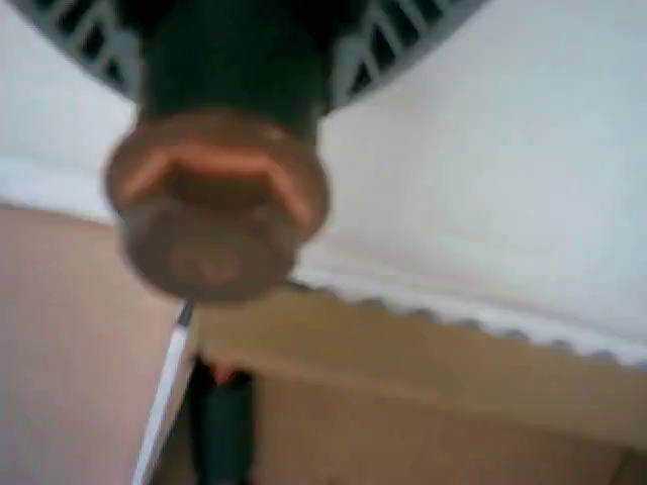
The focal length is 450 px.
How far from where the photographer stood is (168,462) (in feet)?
0.819

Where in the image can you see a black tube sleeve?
(217,203)

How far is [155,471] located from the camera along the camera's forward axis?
247 millimetres
